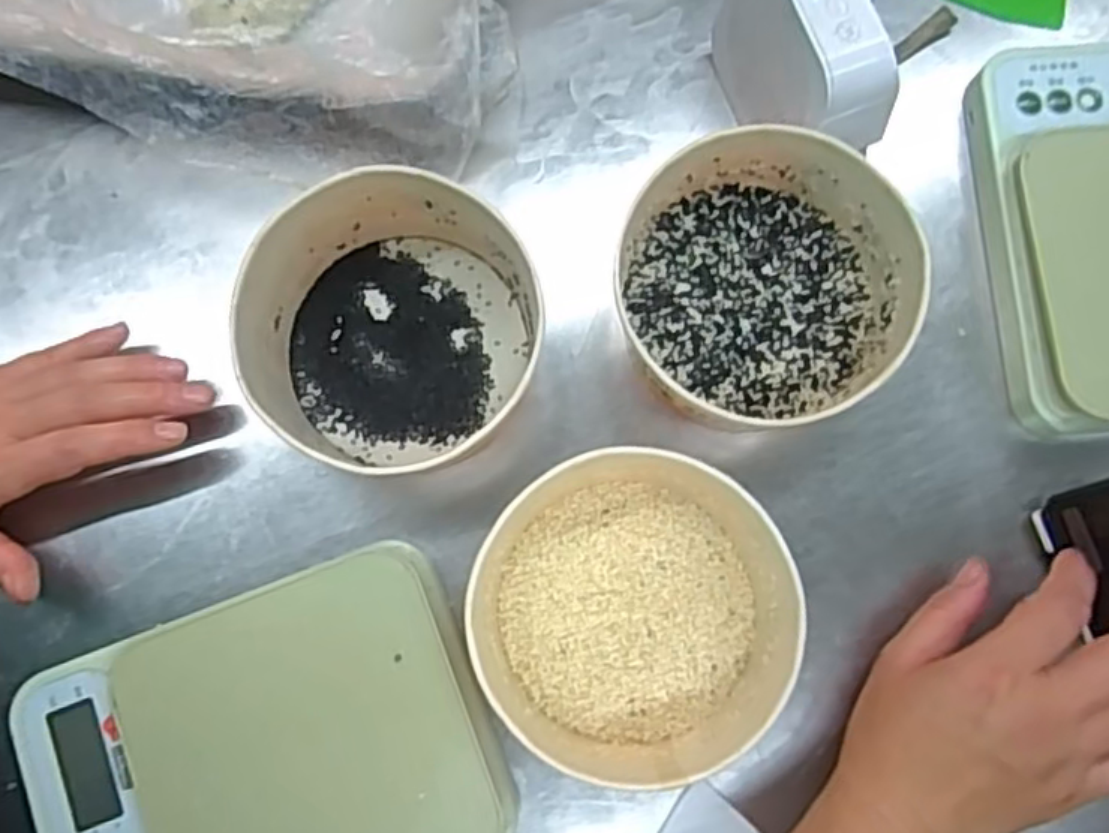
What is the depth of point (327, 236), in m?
0.37
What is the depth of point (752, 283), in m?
0.38
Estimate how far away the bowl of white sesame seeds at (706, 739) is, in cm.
38.4
